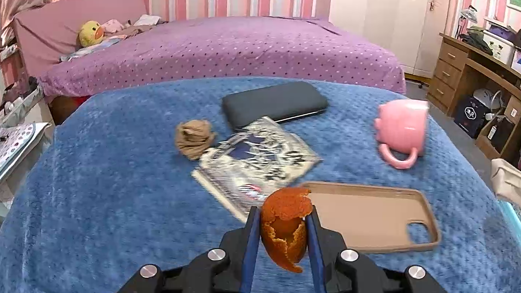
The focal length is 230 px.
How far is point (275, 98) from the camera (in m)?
0.328
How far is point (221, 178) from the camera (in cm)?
21.4
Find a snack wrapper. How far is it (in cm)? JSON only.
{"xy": [257, 159], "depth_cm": 23.6}
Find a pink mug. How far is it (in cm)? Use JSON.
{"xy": [404, 130], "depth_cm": 25.1}
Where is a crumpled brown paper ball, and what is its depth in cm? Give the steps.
Location: (194, 138)
Opposite edges: (179, 151), (208, 121)
Size in pixels = √((208 - 179)² + (151 - 121)²) = 42 px
Actual size ≈ 4.7 cm
Depth = focal length · actual size / size in pixels = 230 · 4.7 / 42 = 25.7 cm
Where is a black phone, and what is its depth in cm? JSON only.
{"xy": [275, 103], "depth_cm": 32.1}
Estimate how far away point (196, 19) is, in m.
1.850
